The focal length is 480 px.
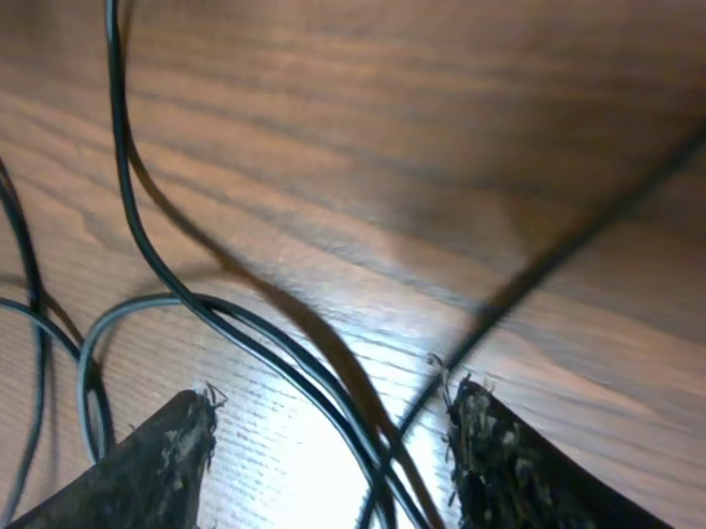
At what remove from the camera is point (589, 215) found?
0.135 m

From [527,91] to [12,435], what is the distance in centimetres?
26.5

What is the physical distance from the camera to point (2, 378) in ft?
0.714

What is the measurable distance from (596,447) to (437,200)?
84mm

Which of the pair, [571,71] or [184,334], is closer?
[571,71]

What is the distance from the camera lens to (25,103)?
0.197 m

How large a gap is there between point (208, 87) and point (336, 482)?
148mm

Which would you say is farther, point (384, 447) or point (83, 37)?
point (83, 37)

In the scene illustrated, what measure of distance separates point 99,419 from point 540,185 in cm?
19.6

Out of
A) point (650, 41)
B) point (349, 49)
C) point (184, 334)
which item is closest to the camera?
point (650, 41)

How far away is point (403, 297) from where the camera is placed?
6.03 inches

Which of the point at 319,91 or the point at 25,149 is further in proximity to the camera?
the point at 25,149

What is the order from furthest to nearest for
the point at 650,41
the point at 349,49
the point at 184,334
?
the point at 184,334, the point at 349,49, the point at 650,41

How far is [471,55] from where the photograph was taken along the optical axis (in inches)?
5.54

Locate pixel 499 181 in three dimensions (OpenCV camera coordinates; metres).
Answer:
(0.042, -0.024, 0.141)

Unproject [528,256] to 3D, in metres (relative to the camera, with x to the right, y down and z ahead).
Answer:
(0.050, -0.002, 0.141)

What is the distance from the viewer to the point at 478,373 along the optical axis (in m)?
0.148

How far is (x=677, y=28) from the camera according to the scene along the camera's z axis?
0.412 feet

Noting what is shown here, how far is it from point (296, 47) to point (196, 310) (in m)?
0.098

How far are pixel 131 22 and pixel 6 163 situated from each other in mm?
91

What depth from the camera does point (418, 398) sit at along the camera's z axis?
15.5 centimetres

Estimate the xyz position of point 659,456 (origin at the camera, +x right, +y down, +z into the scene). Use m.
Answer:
(0.083, 0.052, 0.135)

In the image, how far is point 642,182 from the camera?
13.1 cm
